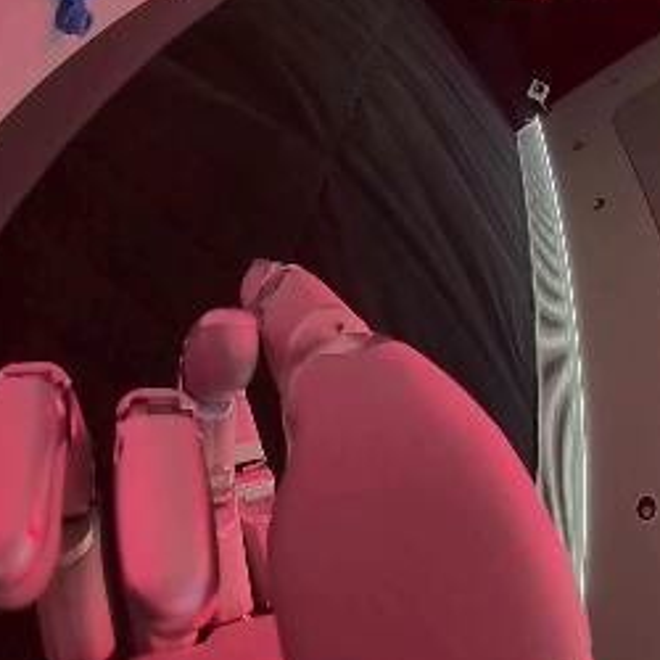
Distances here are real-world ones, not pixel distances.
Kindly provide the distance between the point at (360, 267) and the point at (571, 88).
3055 millimetres
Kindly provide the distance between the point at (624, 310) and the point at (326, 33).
1688 millimetres
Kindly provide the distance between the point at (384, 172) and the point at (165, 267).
763 millimetres
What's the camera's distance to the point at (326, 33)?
1138 millimetres
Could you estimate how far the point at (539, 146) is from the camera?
2580 millimetres
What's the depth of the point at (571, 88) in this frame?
2528 millimetres
